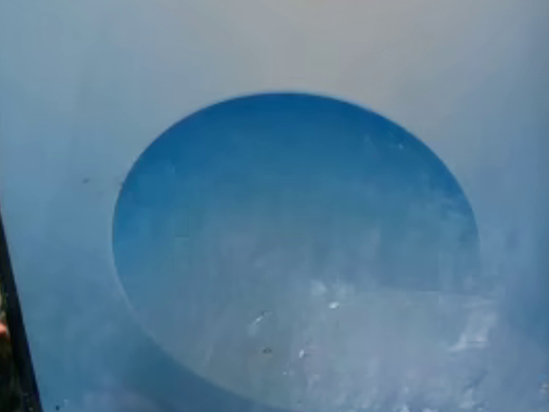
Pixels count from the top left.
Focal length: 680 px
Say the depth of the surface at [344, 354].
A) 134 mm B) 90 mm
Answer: B)
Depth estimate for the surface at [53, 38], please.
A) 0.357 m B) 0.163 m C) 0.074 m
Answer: C)
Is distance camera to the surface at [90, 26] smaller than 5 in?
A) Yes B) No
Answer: A)
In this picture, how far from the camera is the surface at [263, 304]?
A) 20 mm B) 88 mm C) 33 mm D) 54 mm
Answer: B)
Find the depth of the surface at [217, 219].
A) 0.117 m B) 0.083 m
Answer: B)
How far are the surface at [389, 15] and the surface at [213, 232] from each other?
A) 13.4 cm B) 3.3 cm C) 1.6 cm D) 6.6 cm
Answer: B)
